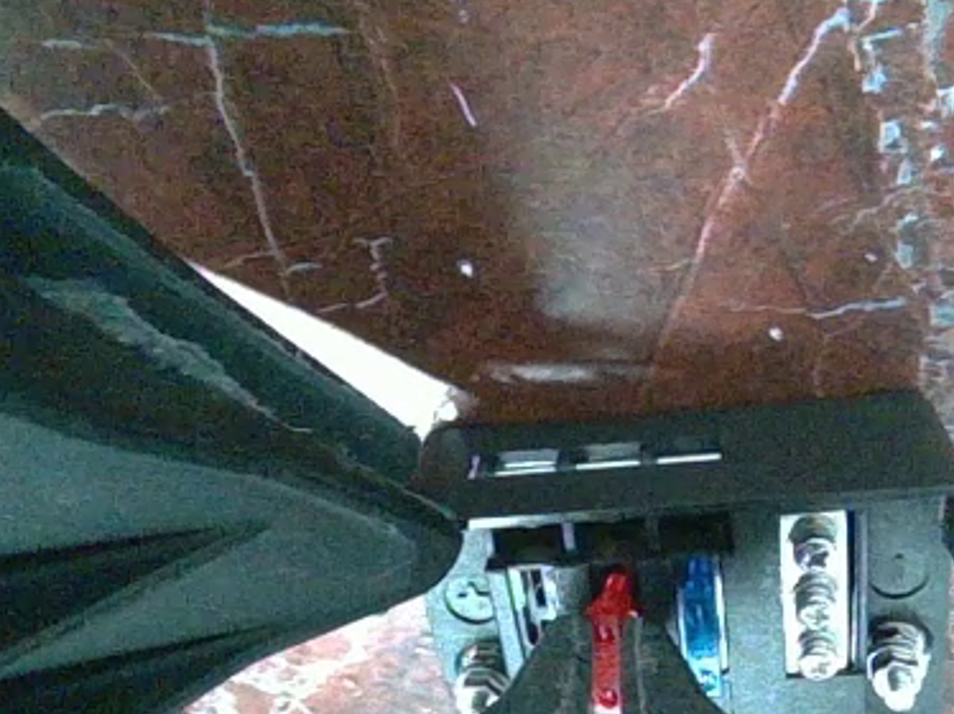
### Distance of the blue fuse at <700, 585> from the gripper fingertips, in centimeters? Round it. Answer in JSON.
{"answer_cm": 2}

